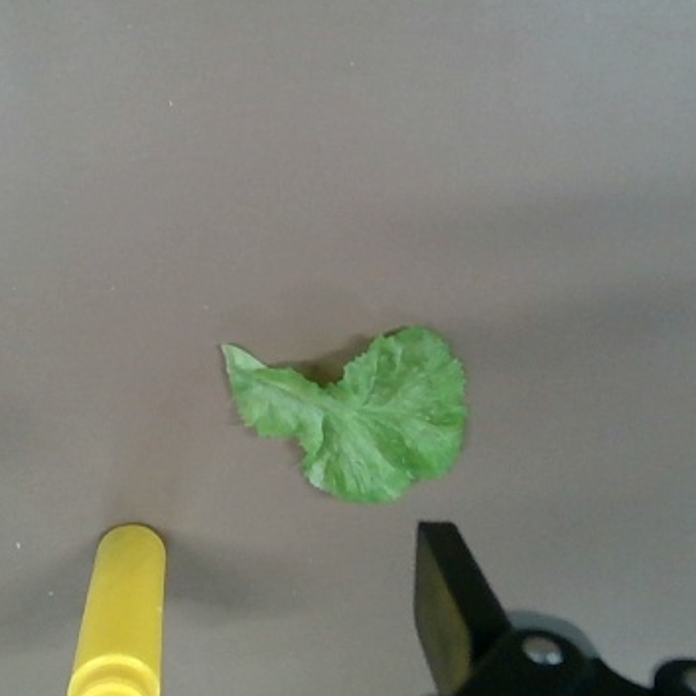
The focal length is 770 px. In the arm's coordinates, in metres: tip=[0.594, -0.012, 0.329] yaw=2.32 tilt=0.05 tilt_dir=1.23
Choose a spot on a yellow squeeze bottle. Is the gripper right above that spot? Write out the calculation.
Yellow squeeze bottle: at (115, 683)
Where the gripper would land: (214, 271)
Offset right in the image ≈ -0.053 m
Offset up in the image ≈ -0.187 m
Image right, in the arm's axes = (cos(yaw), sin(yaw)) = (cos(2.32), sin(2.32)) = (-0.681, 0.732)
Image up, in the arm's axes = (-sin(yaw), cos(yaw)) = (-0.732, -0.681)
Move = offset right * image right + offset up * image up = -0.053 * (-0.681, 0.732) + (-0.187) * (-0.732, -0.681) = (0.173, 0.089) m
Target = tip + move = (0.594, -0.012) + (0.173, 0.089) = (0.767, 0.077) m
Distance to move = sqrt(0.173^2 + 0.089^2) = 0.195 m
Lined up (within 0.02 m)? 0.195 >= 0.02, so no
